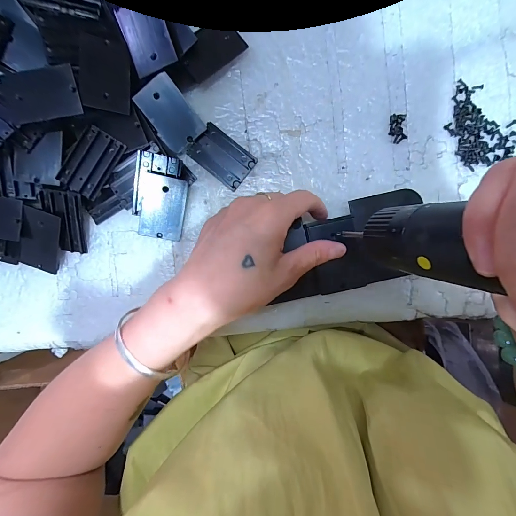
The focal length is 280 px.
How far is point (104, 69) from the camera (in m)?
0.224
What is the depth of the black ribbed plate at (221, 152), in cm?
25.2
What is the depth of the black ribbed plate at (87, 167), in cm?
23.6
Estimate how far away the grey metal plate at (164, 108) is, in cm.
24.1
